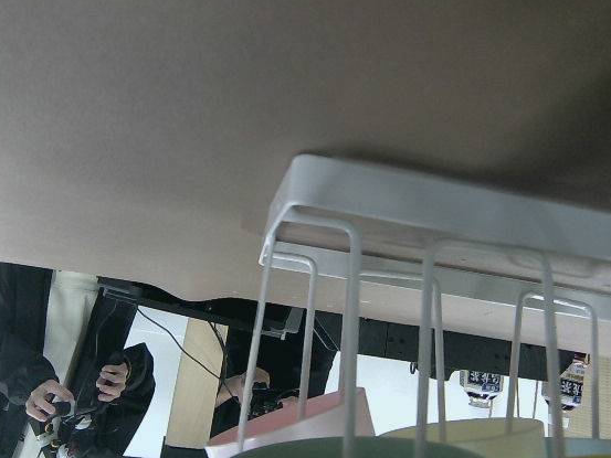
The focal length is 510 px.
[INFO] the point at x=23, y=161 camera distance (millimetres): 188
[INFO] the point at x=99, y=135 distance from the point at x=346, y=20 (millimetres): 95
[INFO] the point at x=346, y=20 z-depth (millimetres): 83
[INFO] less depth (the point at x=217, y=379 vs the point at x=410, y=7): point at x=410, y=7
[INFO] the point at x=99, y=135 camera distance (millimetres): 150
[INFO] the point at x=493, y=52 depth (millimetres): 85
